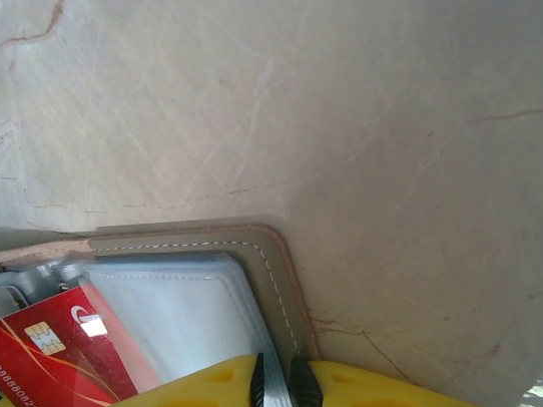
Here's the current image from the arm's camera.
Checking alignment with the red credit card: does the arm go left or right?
left
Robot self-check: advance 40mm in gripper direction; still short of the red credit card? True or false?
false
